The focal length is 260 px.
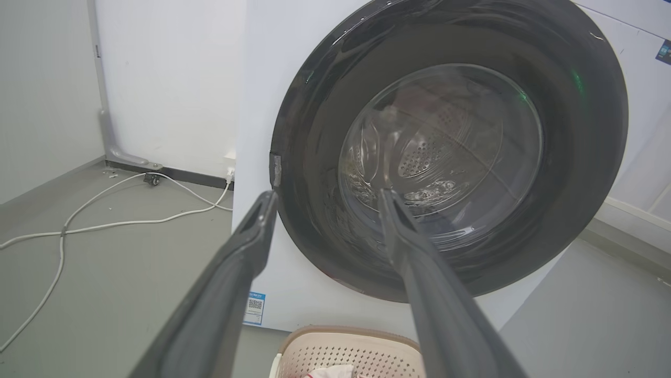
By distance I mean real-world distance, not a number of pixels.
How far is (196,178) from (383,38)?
3.381ft

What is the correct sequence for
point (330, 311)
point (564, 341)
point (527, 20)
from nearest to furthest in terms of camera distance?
point (527, 20) → point (330, 311) → point (564, 341)

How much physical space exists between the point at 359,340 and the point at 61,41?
115.8cm

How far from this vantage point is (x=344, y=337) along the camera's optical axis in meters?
0.50

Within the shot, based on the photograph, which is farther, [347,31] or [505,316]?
[505,316]

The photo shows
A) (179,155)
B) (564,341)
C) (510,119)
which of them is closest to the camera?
(510,119)

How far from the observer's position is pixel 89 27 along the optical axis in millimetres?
791

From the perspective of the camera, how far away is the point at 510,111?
363 millimetres

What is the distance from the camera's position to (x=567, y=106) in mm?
320

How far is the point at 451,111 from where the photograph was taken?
0.39 metres

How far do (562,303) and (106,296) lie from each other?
140.5cm

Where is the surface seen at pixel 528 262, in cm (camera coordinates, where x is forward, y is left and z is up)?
(41.6, -32.3, -13.6)

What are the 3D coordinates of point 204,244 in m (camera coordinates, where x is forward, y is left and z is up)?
(0.820, 0.412, -0.207)

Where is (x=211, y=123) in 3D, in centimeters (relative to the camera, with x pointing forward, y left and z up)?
(96.2, 45.6, 21.4)

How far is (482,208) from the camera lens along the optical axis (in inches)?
17.51

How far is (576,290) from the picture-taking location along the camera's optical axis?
94.3 centimetres

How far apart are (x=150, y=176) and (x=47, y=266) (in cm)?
47.0

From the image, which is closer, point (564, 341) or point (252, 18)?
point (252, 18)

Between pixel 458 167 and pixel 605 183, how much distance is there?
0.650 ft

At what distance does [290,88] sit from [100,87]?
1.00 meters

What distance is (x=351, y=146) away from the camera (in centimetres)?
39.6

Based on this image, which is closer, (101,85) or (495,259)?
(495,259)

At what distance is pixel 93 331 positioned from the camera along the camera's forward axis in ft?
1.76
